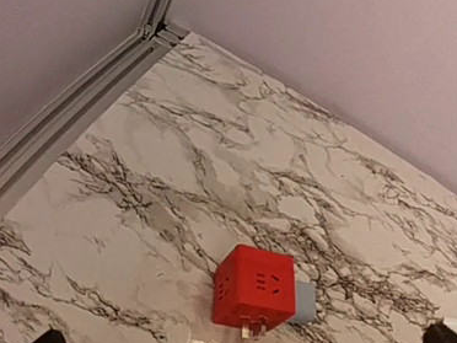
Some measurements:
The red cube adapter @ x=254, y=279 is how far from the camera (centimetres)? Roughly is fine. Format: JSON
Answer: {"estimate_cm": 35}
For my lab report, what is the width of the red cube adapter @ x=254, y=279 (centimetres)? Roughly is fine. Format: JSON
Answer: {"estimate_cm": 7}
